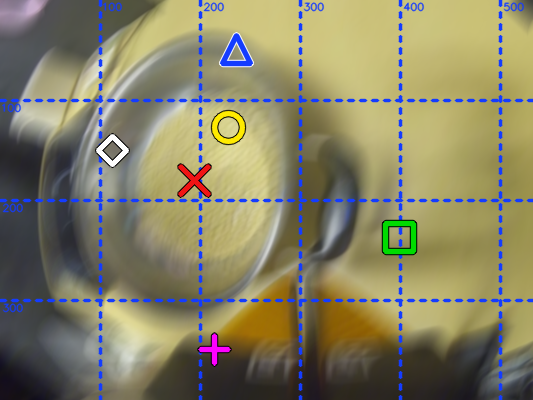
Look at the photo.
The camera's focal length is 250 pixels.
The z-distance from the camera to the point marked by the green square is 168 mm.
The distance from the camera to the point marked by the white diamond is 275 mm.
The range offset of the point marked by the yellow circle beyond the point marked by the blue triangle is 73 mm.
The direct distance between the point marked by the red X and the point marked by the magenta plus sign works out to 204 mm.
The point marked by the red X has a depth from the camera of 250 mm.
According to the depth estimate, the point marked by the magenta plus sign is 71 mm from the camera.
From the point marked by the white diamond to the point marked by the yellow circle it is 169 mm.
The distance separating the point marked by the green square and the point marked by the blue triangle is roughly 210 mm.
